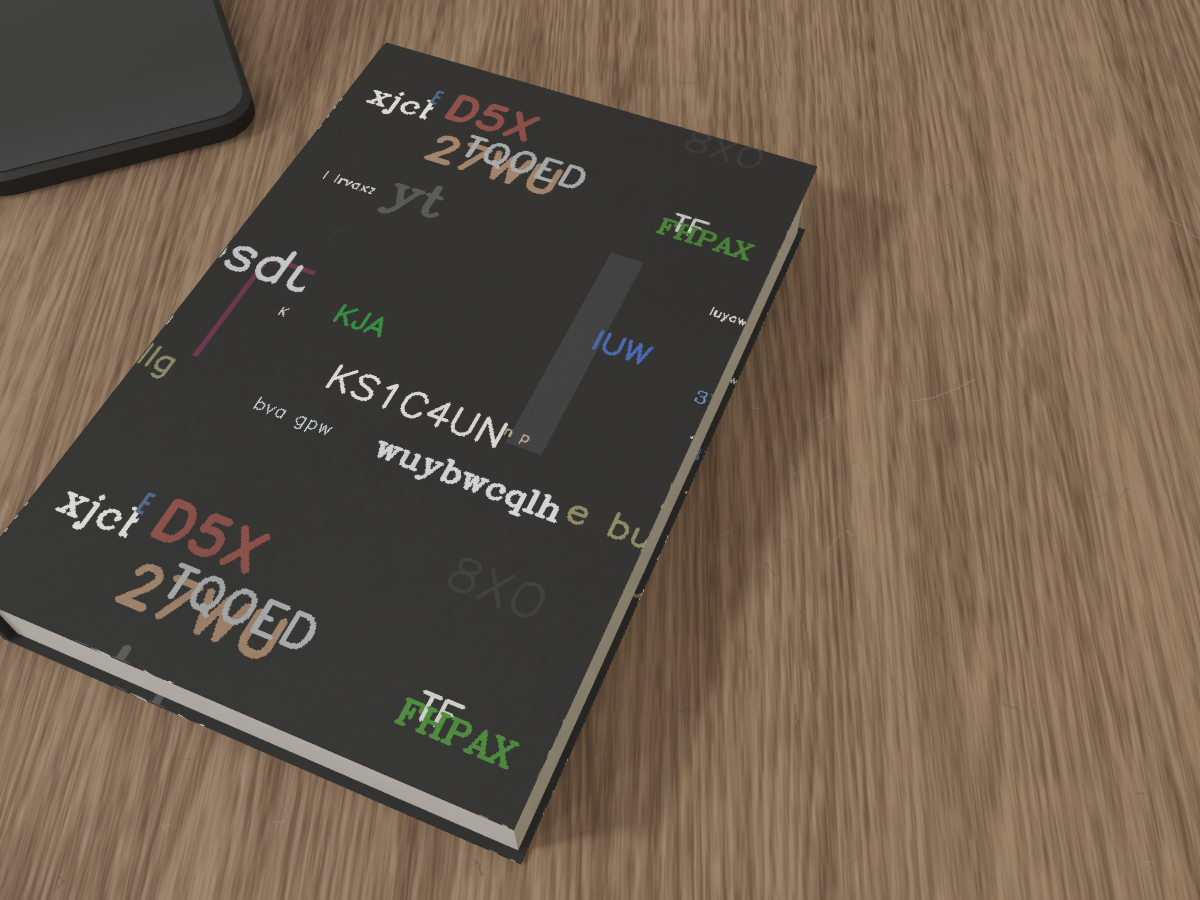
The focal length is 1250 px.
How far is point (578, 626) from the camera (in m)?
0.240
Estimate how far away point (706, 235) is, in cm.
29.5
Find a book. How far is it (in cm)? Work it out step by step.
Pixel: (416, 440)
Edges: (183, 301), (674, 521)
Size in pixels = sqrt((674 - 183)^2 + (521 - 301)^2) = 538 px
Actual size ≈ 12.2 cm
Distance = focal length * actual size / size in pixels = 1250 * 12.2 / 538 = 28.3 cm
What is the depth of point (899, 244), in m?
0.324
